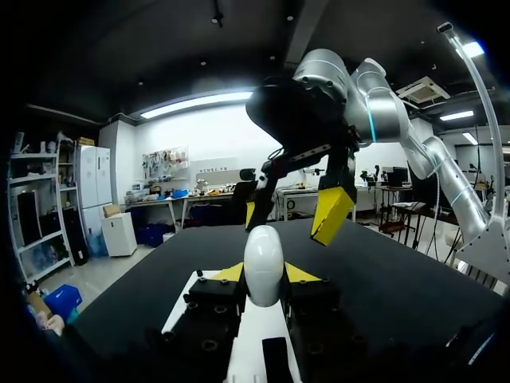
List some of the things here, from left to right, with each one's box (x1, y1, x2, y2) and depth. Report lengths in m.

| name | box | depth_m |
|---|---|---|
| blue storage bin | [145, 224, 167, 247] | 2.239 |
| blue storage bin | [172, 189, 188, 199] | 2.559 |
| black computer monitor | [387, 167, 408, 188] | 2.095 |

